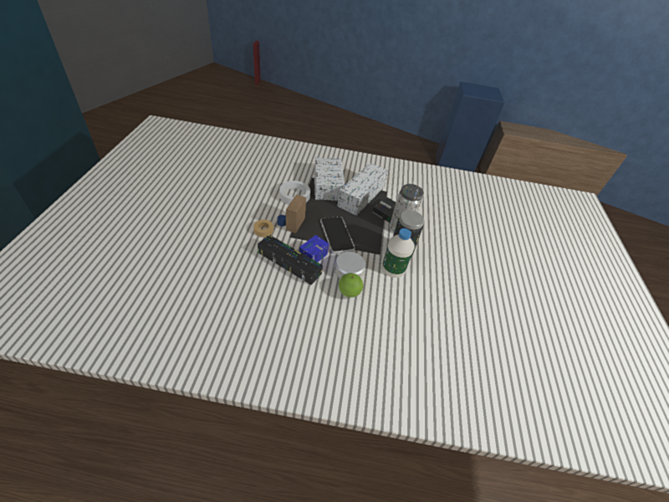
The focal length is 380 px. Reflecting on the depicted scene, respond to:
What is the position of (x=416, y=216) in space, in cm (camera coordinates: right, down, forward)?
(22.1, -9.4, 102.3)

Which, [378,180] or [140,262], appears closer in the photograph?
[140,262]

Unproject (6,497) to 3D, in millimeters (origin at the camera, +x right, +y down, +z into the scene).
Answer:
(-1116, 837, 1282)

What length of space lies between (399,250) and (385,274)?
102mm

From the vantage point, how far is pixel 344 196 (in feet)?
3.886

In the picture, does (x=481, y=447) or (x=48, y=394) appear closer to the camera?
(x=481, y=447)

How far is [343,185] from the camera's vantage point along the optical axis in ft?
3.972

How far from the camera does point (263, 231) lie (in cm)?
109.1

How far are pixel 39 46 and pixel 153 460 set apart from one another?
174.5 cm

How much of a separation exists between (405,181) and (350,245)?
0.420 meters

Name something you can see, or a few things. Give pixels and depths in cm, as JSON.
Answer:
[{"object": "can", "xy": [349, 264], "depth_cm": 101.4}, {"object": "phone", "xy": [337, 235], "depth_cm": 112.3}, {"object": "box", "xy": [328, 178], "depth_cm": 122.7}]

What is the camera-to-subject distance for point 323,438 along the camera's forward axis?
1516mm

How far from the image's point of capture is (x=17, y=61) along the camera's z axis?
1.502 metres

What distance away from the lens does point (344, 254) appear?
1038mm

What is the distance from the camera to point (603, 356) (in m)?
0.936

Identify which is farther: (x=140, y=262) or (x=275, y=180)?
(x=275, y=180)

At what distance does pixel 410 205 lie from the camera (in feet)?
3.533

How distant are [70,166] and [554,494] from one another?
2.594 m
